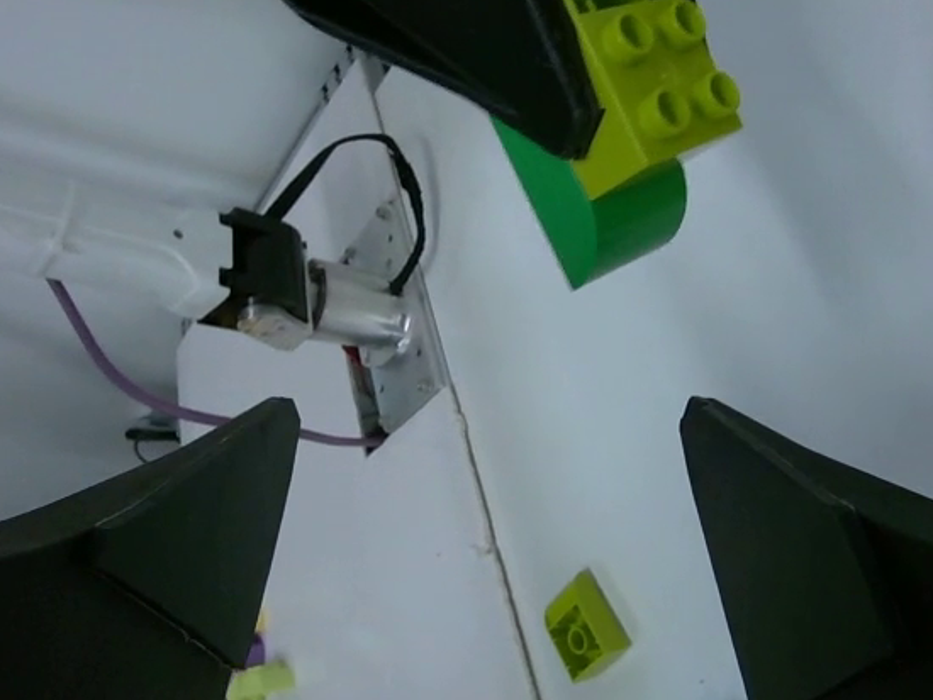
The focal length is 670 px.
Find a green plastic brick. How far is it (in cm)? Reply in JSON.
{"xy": [587, 636], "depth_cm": 35.9}
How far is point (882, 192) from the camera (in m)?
0.29
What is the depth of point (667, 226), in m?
0.15
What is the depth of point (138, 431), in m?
1.35
